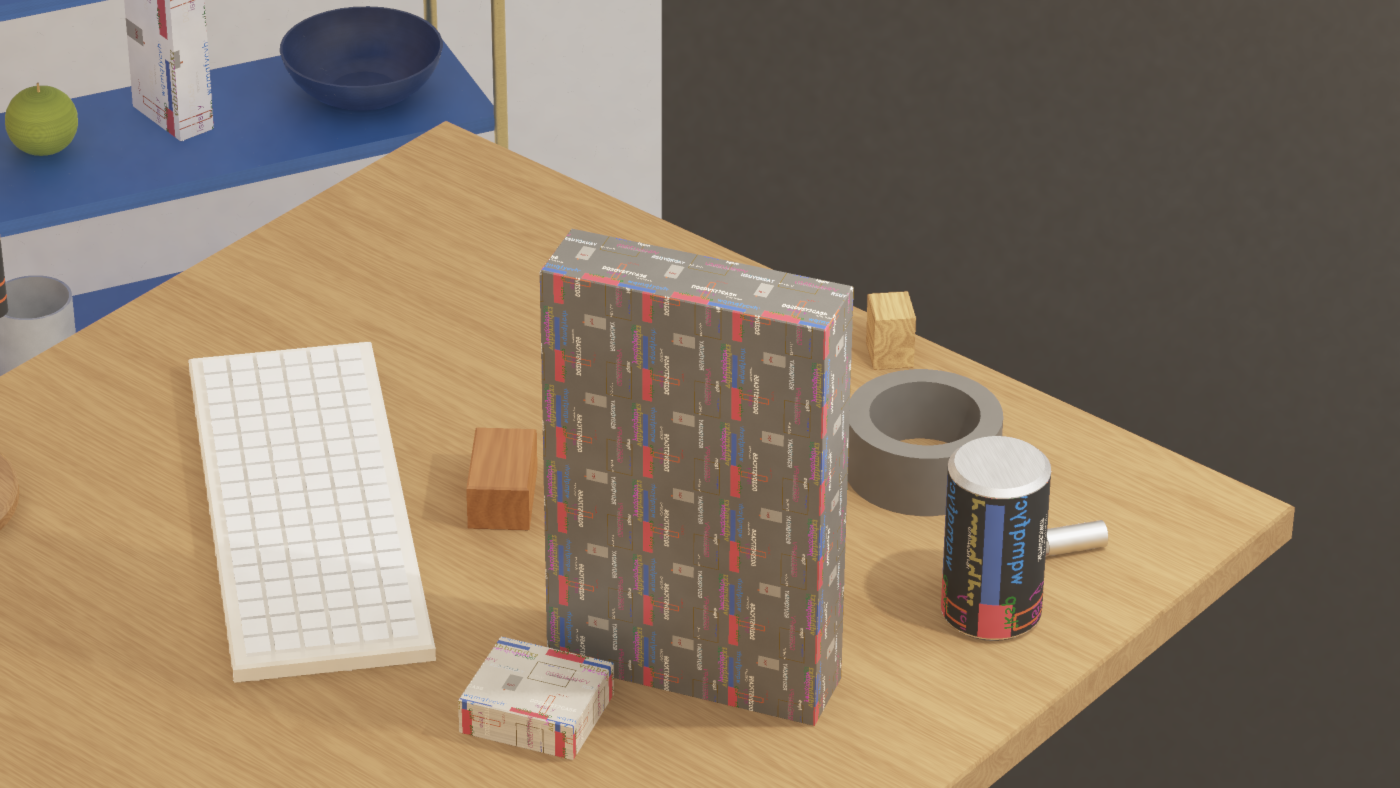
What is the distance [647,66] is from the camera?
4978mm

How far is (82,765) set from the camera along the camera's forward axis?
2585mm

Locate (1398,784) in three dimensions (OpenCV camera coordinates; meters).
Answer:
(0.549, 0.307, 3.258)

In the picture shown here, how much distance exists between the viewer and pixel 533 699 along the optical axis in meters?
2.60

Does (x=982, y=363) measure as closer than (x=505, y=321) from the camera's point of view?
No

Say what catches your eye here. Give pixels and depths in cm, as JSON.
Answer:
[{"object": "box", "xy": [536, 698], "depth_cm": 259.8}]

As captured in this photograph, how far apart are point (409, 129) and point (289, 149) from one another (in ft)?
0.42

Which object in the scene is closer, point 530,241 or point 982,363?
point 530,241

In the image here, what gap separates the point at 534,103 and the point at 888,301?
6.589ft

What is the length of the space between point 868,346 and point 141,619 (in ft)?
1.90

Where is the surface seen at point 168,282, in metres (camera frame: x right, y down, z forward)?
(-0.390, -0.082, 3.039)

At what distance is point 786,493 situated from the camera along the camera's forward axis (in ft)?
8.29

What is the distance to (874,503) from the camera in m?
2.81

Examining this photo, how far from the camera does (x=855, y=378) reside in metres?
2.94

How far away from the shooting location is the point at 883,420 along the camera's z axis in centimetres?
285.9

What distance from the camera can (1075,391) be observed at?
10.831 feet

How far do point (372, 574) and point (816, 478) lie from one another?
1.182 ft

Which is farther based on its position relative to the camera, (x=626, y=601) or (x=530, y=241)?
(x=530, y=241)
